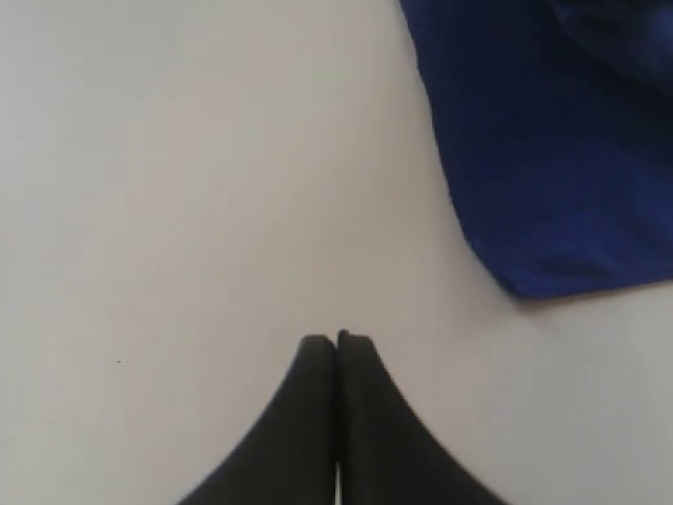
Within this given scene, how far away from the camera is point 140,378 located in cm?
28.7

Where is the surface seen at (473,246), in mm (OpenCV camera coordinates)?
(70, -3, 323)

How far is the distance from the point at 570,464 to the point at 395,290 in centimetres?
11.1

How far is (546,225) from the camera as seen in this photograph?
0.328m

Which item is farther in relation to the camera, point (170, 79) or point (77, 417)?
point (170, 79)

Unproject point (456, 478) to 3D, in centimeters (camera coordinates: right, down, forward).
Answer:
(1.4, 2.6, 7.4)

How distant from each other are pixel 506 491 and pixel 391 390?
22.6 centimetres

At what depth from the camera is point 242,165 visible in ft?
1.071

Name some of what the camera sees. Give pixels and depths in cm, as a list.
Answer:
- towel (560, 153): 34.1 cm

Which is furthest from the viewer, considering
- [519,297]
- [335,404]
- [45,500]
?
[519,297]

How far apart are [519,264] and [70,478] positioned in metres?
0.228

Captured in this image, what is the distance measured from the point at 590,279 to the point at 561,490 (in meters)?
0.101

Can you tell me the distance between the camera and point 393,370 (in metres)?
0.302

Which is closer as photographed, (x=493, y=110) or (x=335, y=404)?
(x=335, y=404)

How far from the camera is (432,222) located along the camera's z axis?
32.9 cm

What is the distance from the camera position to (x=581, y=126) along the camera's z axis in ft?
1.133

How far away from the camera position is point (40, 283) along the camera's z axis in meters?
0.295

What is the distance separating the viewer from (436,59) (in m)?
0.350
